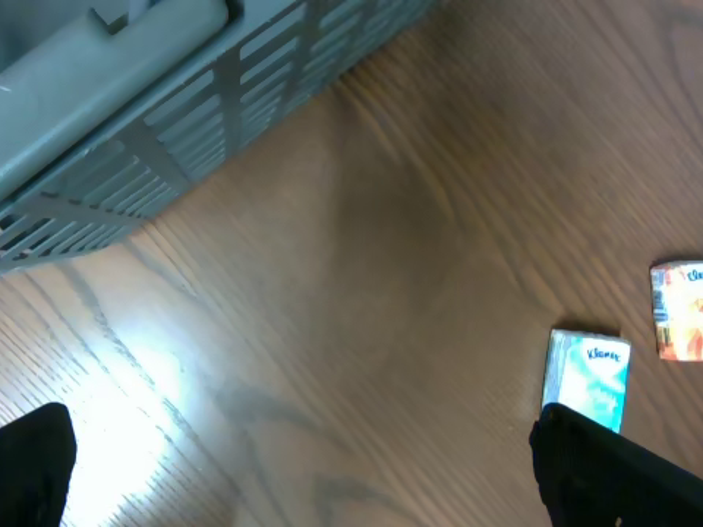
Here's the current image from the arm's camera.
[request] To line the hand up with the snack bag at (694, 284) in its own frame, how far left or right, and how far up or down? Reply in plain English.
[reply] Move 29.8 cm to the right and 9.7 cm down.
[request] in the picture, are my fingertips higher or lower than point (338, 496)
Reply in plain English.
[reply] The fingertips are higher in the picture.
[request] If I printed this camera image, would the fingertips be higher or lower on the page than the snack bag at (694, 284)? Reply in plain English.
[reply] The fingertips are lower in the camera image.
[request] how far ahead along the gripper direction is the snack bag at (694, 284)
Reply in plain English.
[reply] Roughly 24.2 cm.
